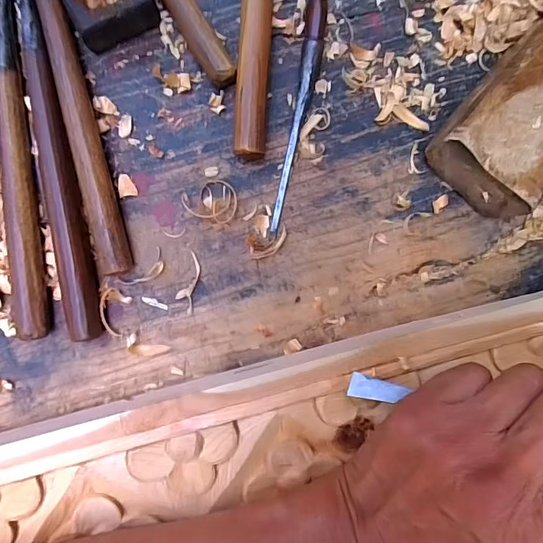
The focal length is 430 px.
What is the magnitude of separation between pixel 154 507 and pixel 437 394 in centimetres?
16.9

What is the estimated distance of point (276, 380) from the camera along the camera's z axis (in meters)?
0.246

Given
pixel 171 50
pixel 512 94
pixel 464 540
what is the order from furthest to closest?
pixel 171 50
pixel 512 94
pixel 464 540

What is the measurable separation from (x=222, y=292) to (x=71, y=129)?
0.125 metres

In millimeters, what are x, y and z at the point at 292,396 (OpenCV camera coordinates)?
(12, 72, 248)

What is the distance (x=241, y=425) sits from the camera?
0.810ft

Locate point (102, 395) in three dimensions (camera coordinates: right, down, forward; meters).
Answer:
(-0.104, 0.076, 0.265)

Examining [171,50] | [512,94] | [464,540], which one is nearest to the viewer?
[464,540]

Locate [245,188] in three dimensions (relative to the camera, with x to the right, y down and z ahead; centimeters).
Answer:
(-1.6, -5.2, 26.9)

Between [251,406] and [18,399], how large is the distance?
142 mm

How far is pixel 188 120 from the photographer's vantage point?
26.5 cm

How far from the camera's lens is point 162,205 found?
0.266 m

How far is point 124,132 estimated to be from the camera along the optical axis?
0.259 meters

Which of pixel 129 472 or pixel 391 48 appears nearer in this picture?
pixel 129 472

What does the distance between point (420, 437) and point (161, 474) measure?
147mm

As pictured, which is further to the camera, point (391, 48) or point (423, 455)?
point (391, 48)

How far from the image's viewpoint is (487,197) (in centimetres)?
25.5

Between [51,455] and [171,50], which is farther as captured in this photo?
[171,50]

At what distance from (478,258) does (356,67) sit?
14.7cm

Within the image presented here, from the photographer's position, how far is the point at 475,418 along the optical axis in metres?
0.181

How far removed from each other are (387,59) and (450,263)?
0.448ft

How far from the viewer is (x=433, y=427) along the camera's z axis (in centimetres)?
18.4

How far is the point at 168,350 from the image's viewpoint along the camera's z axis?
267mm
